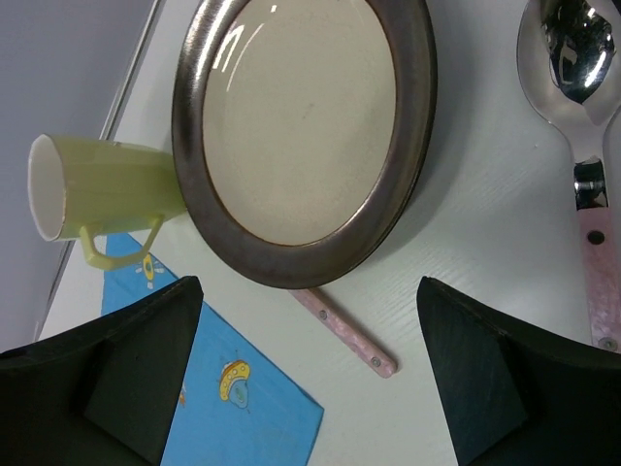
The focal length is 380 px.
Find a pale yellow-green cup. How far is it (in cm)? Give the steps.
Pixel: (91, 188)
Edge pixels: (97, 267), (111, 142)
Apparent span = sqrt((111 - 97)^2 + (267 - 142)^2) = 126 px
True span: about 10.0 cm
Distance from the camera = focal length * true span / apparent span = 380 * 10.0 / 126 = 30.2 cm
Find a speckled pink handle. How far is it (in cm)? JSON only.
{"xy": [313, 300], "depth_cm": 26.7}
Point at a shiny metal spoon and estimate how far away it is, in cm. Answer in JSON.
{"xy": [568, 57], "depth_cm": 15.8}
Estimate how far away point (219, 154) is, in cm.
30.8
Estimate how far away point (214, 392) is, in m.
0.363
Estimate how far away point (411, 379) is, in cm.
23.2
